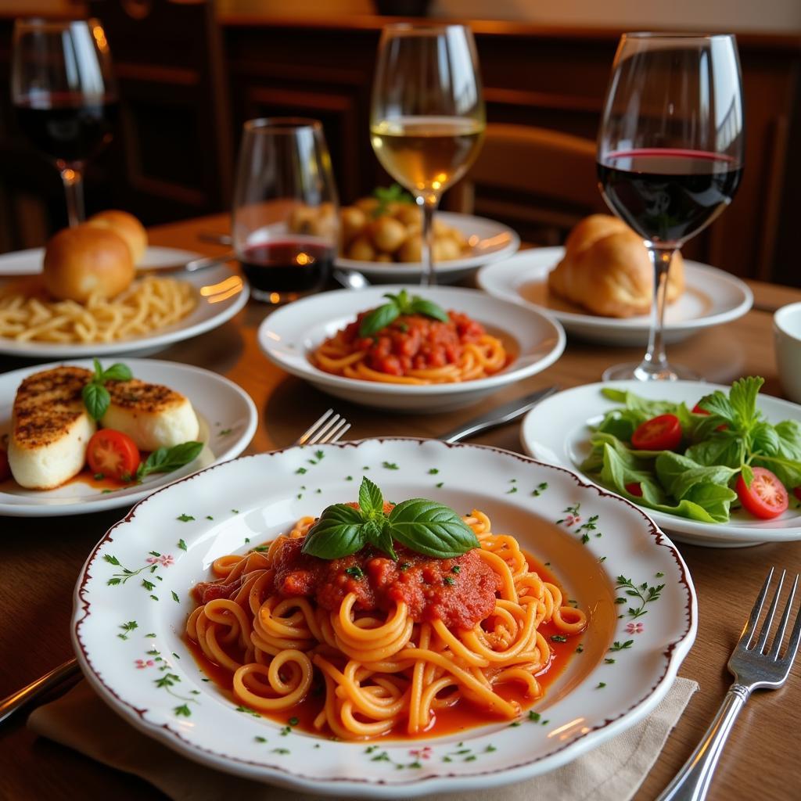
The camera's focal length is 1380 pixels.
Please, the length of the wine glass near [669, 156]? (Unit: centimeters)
approx. 20.9 cm
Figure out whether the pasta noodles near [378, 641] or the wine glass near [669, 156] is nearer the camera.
the pasta noodles
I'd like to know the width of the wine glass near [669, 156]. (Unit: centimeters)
approx. 8.6 cm
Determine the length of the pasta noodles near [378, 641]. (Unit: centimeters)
approx. 18.0 cm
